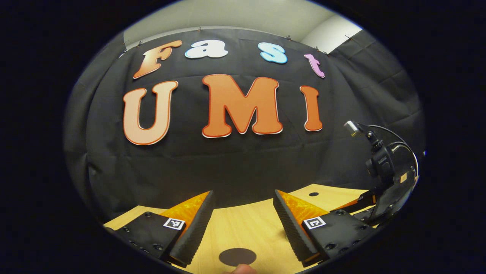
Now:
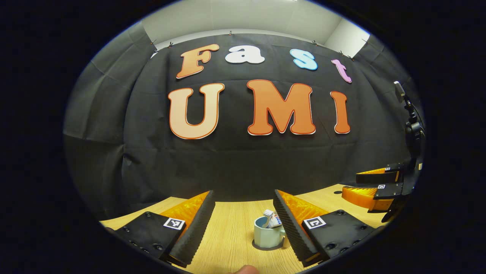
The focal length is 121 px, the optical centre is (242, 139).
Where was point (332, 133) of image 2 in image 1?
[302, 131]
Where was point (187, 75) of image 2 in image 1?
[143, 74]
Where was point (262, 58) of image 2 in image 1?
[225, 52]
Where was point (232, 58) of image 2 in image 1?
[192, 53]
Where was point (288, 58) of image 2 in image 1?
[255, 51]
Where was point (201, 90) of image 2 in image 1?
[154, 89]
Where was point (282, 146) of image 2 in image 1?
[244, 148]
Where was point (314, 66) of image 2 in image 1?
[283, 59]
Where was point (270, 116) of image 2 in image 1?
[228, 115]
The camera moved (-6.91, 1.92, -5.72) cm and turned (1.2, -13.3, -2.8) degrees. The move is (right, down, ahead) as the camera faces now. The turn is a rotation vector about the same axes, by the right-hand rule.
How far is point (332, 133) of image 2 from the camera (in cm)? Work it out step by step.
In image 1: (302, 131)
Lens distortion: too large to triangulate
Depth ≈ 59.0 cm
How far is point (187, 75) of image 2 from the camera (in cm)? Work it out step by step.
In image 1: (143, 74)
Lens distortion: too large to triangulate
Depth ≈ 53.9 cm
